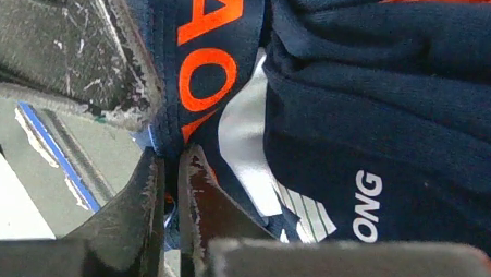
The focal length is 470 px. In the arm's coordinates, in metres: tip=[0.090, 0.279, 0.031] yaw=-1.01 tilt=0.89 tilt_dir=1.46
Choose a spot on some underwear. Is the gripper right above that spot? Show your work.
Underwear: pixel (407, 80)
Spot straight below the gripper: (224, 129)
Gap right in the image ≈ 0.065 m
Gap up in the image ≈ 0.040 m
Image right, in the arm's axes = (cos(yaw), sin(yaw)) = (cos(-1.01), sin(-1.01)) = (0.532, -0.847)
Image up, in the arm's axes = (-sin(yaw), cos(yaw)) = (0.847, 0.532)
Move = gap right × image right + gap up × image up = 0.065 × (0.532, -0.847) + 0.040 × (0.847, 0.532) = (0.068, -0.034) m
Target = tip + move = (0.090, 0.279) + (0.068, -0.034) = (0.158, 0.245) m
Length of the move = √(0.068² + (-0.034)²) = 0.076 m
Lined up (within 0.02 m)? 0.076 ≥ 0.02, so no
